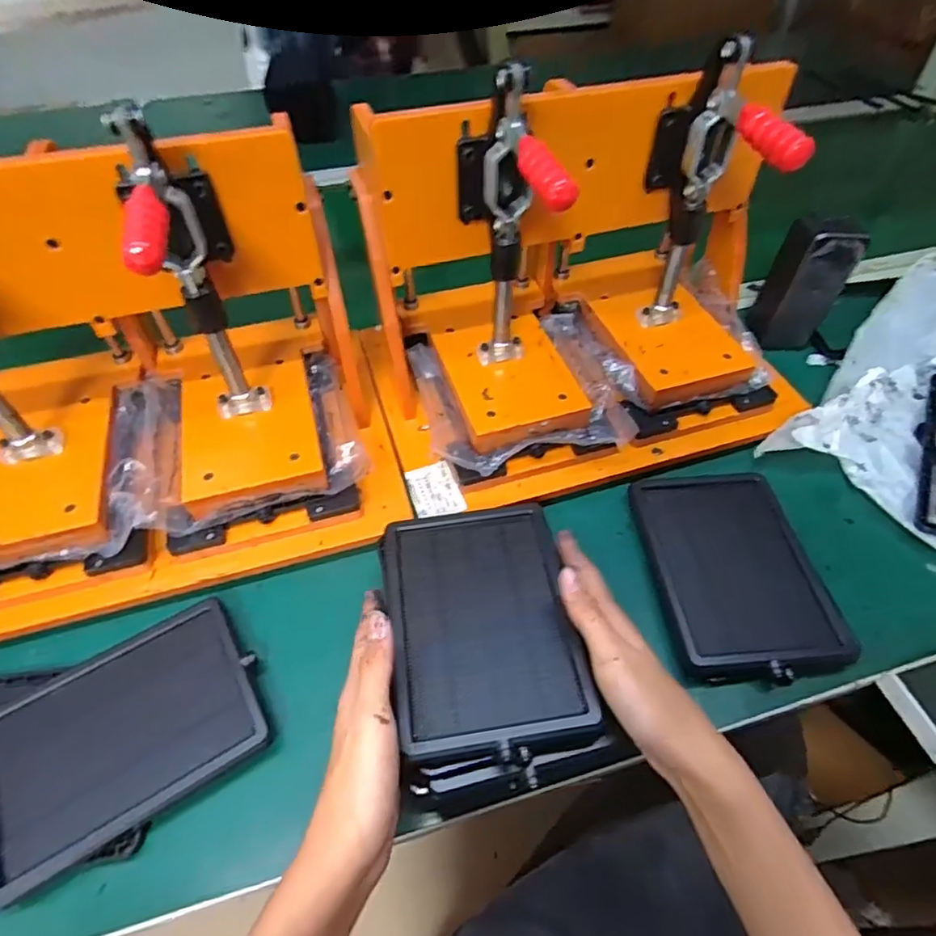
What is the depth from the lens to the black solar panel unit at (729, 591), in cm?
43.6
